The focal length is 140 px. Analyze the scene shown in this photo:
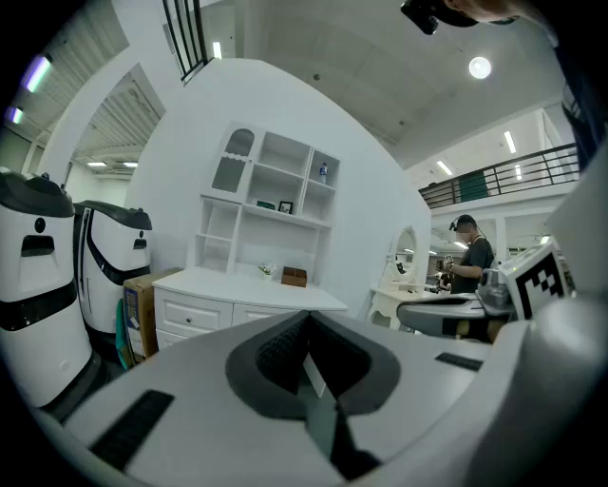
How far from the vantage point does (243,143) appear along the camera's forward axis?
2.889 ft

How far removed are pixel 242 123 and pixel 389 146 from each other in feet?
18.142

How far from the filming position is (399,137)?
3.987 meters

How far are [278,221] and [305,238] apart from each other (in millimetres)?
288

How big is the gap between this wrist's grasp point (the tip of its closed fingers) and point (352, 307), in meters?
1.564

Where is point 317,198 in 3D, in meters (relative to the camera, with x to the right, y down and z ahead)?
(0.119, -0.429, 1.346)

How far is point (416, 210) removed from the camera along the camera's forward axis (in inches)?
71.92

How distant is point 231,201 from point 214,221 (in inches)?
14.89

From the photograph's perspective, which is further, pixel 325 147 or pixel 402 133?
pixel 402 133

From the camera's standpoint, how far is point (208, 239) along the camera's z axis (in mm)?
1061

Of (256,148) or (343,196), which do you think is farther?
(343,196)

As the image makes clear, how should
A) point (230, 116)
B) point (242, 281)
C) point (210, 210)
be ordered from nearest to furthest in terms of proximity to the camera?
1. point (242, 281)
2. point (210, 210)
3. point (230, 116)

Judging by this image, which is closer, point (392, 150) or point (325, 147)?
point (325, 147)

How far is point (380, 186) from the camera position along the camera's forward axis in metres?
1.586

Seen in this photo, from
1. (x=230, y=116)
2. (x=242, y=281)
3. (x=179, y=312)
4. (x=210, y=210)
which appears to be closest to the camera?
(x=179, y=312)

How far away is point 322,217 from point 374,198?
2.495ft

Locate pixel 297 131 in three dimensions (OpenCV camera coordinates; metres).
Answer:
(-0.079, -1.157, 1.277)

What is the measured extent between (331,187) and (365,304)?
1307mm

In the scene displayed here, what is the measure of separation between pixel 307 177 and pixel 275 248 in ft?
2.141

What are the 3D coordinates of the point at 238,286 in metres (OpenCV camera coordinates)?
(-0.371, 0.246, 0.741)

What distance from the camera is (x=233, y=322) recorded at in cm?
55.4

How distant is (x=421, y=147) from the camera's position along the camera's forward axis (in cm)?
338.7

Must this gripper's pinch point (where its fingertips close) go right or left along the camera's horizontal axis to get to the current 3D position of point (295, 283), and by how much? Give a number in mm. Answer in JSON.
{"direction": "left", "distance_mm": 80}

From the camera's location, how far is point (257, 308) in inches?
23.36

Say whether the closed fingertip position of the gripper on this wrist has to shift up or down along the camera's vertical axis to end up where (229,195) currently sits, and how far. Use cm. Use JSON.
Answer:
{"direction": "up", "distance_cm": 36.5}

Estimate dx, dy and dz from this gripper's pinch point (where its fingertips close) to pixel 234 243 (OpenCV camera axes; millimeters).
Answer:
(-474, -51, 773)

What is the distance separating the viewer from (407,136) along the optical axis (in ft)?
12.442
